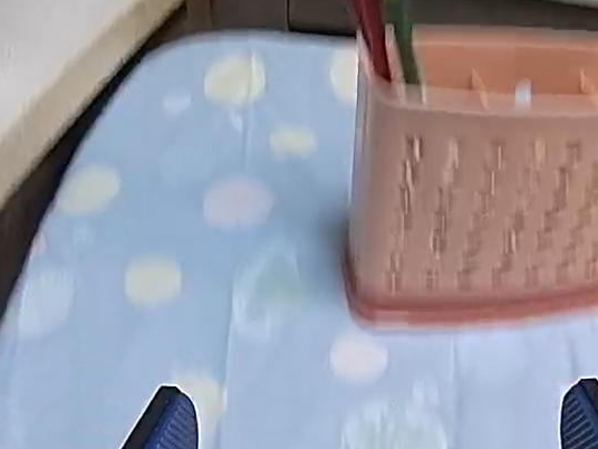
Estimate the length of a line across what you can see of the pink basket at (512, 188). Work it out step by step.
True span ≈ 15.7 cm
Opposite edges: (522, 32), (522, 317)
Apparent span = 317 - 32 = 285 px
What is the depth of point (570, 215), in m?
0.337
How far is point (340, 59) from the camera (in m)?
0.564
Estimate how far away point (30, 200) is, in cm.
44.5
